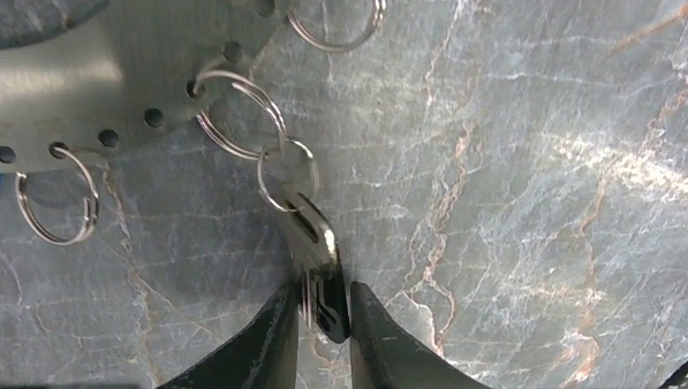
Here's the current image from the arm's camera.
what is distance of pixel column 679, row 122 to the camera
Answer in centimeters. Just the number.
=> 13.6
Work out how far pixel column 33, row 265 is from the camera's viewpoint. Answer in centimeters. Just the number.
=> 12.8
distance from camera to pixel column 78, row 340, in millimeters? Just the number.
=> 146
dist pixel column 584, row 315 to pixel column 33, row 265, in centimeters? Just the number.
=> 17.6
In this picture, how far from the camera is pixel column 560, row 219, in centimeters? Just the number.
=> 14.8
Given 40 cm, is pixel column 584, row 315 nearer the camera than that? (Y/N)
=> Y
